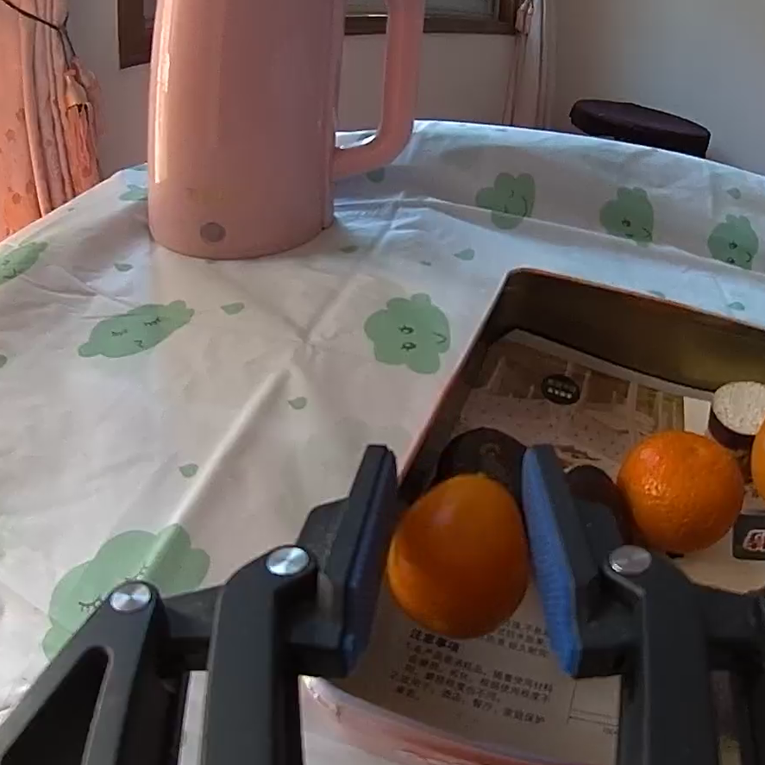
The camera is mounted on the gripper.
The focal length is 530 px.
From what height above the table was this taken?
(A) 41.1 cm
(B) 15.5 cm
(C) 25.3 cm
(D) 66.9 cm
B

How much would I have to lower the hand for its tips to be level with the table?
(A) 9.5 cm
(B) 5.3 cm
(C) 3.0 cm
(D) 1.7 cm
B

